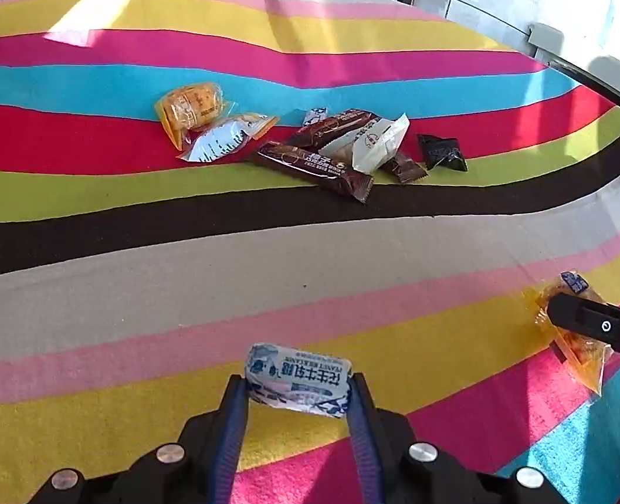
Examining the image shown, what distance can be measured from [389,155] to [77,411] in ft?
0.88

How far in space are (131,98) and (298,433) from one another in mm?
296

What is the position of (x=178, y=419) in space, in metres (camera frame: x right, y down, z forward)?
(-0.049, 0.062, 0.118)

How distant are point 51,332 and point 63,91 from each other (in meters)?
0.23

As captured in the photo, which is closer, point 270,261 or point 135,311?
point 135,311

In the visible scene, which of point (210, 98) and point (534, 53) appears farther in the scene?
point (534, 53)

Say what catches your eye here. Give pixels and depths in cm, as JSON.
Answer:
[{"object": "black packet", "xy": [440, 153], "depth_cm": 33.2}, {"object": "long brown bar", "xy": [311, 169], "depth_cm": 26.1}, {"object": "small white-and-blue candy packet", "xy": [298, 385], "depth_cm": 10.7}, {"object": "white packet", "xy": [373, 143], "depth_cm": 26.1}, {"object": "striped cloth", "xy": [66, 275], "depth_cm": 15.9}, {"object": "orange packet", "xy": [188, 108], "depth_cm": 26.3}]

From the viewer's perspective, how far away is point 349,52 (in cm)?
38.2

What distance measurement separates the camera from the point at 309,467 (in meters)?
0.11

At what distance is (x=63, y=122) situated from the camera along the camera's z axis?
0.23 meters

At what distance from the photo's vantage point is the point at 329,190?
0.26 meters

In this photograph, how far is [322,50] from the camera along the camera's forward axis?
1.208 ft

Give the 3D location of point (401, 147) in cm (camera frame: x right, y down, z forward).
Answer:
(9.3, -10.8, 35.1)

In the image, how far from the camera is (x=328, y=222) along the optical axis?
23.2 centimetres

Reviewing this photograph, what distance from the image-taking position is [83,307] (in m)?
0.15

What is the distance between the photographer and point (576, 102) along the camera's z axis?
39.3 centimetres

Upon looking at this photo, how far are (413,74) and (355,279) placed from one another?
339mm

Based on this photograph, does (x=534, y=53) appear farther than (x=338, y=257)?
Yes
